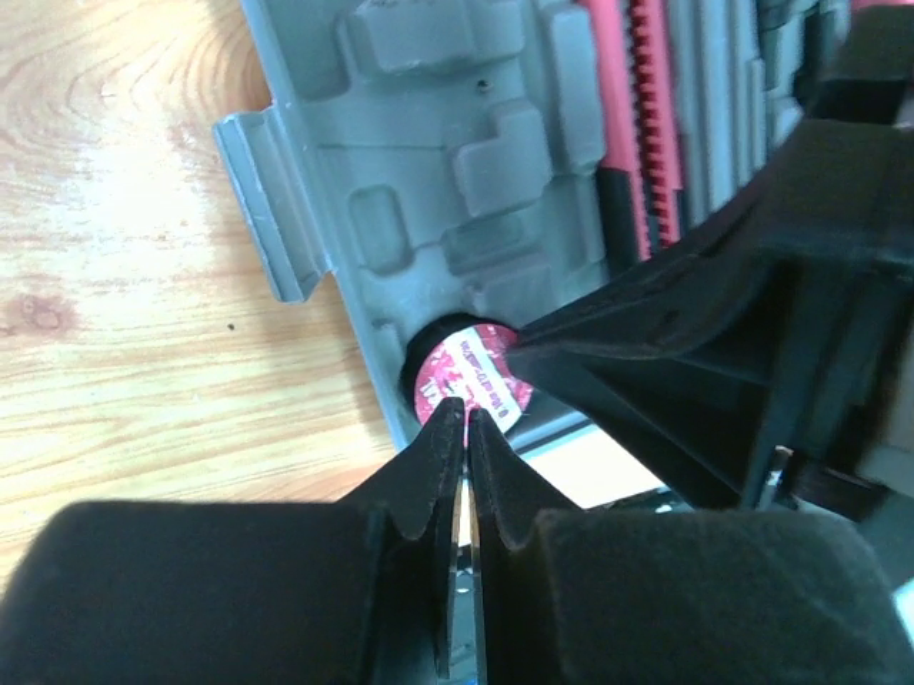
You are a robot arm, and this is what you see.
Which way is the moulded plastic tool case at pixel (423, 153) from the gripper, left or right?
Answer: Left.
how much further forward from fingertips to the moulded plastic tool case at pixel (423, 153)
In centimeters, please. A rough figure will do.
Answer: Approximately 6 centimetres.
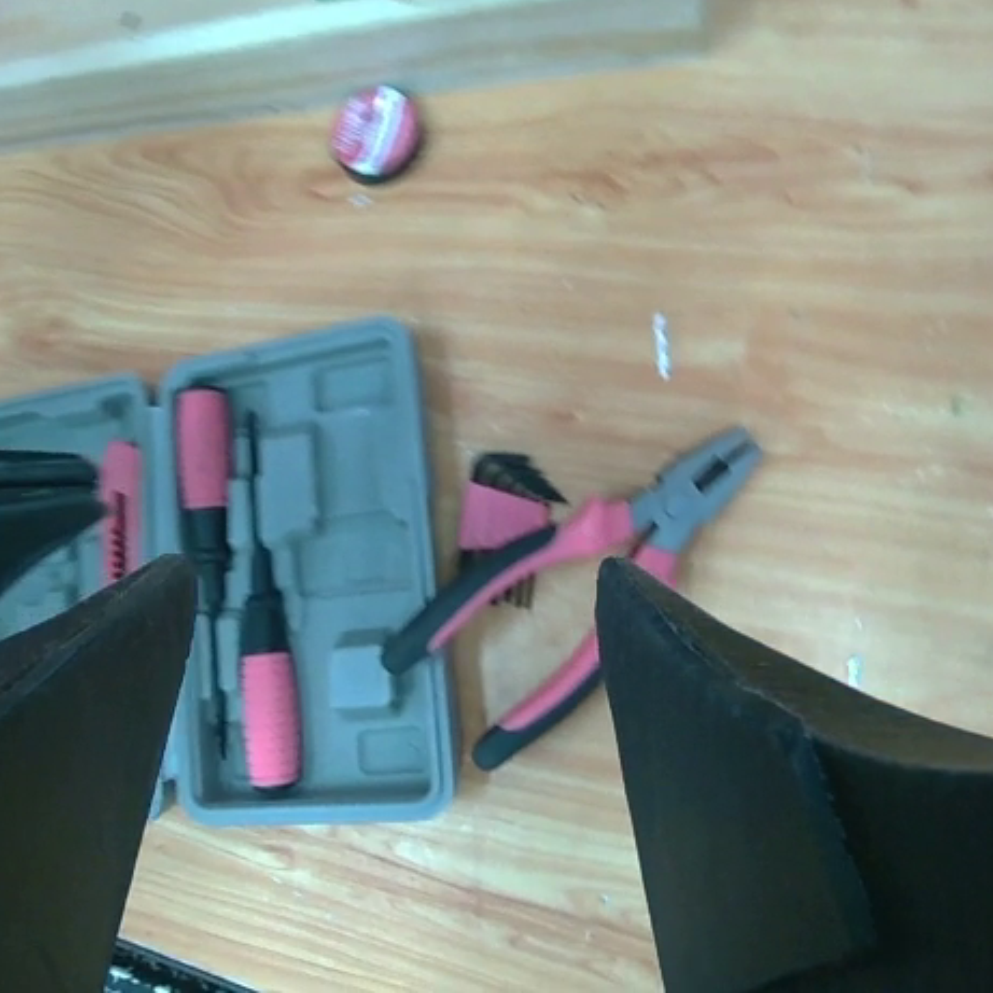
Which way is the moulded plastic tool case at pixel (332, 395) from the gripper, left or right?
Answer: Left.
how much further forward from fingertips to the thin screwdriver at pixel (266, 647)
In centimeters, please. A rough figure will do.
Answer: Approximately 9 centimetres.
